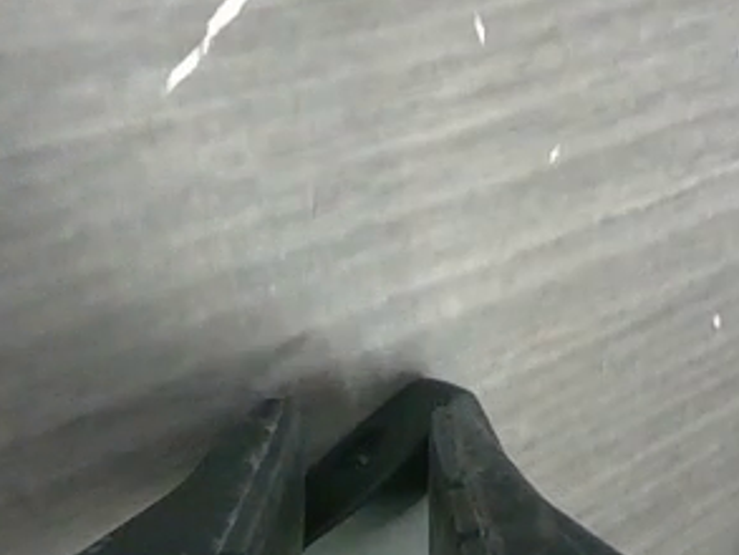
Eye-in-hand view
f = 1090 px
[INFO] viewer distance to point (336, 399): 16cm
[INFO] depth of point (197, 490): 11cm
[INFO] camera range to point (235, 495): 11cm
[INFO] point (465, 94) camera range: 16cm
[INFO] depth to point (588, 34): 18cm
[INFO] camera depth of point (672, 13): 19cm
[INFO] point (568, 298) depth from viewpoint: 18cm
